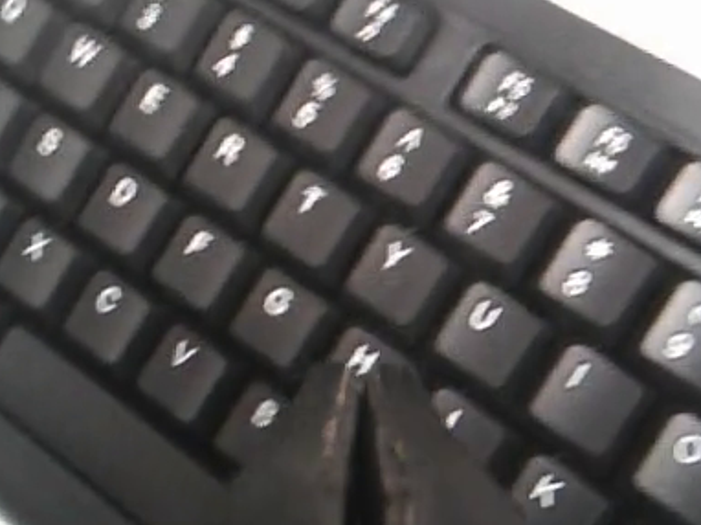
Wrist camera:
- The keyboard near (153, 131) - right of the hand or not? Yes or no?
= No.
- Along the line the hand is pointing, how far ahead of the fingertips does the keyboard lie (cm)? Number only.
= 7.0
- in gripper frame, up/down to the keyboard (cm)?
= 2.9 up
